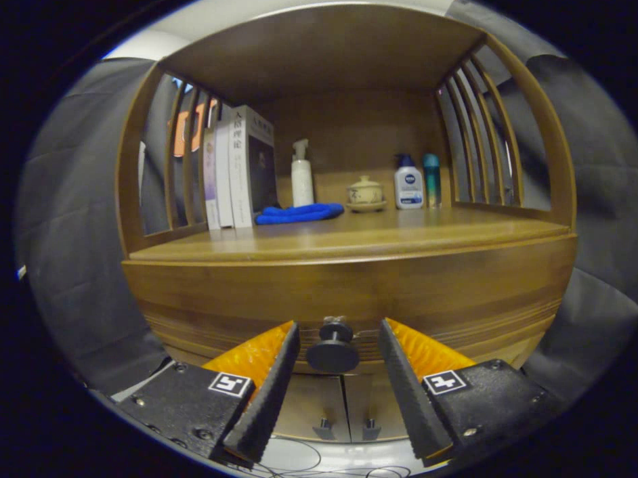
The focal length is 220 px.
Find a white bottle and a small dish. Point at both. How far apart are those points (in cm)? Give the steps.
White bottle: pixel (302, 177), depth ≈ 45.2 cm
Small dish: pixel (371, 206), depth ≈ 42.2 cm
Difference in the image plane ≈ 16.3 cm
Depth difference = 45.2 - 42.2 = 3.0 cm
Distance = √(difference in the image plane² + depth difference²) = √(16.3² + 3.0²) = 16.6 cm
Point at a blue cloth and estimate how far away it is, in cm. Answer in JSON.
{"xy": [317, 211], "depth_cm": 37.0}
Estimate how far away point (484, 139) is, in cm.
29.2
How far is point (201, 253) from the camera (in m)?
0.175
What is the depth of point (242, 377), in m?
0.066
